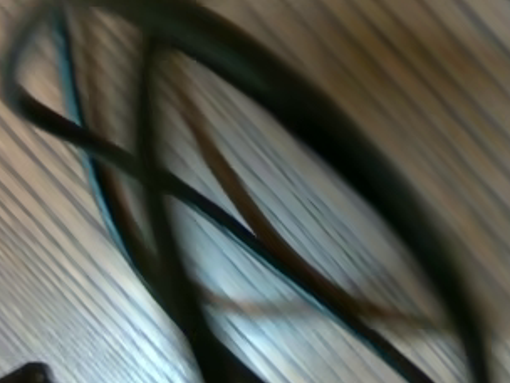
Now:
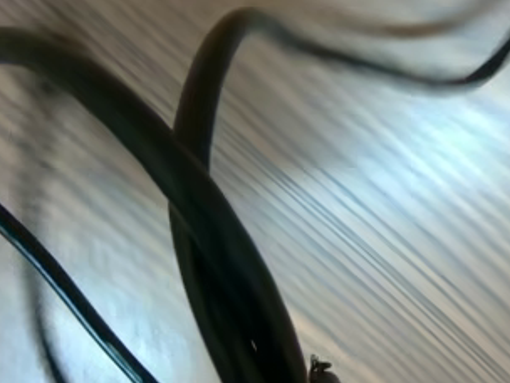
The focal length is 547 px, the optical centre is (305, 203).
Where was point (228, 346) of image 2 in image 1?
on the gripper
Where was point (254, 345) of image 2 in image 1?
on the gripper
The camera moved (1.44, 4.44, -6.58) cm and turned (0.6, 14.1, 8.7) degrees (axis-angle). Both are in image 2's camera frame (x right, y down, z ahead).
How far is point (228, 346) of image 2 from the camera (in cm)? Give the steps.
Match in image 1: it moves with the camera, so can't triangulate
Depth by eye: about 7.2 cm
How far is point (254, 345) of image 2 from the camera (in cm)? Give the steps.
Match in image 1: it moves with the camera, so can't triangulate
Depth by eye: about 7.2 cm
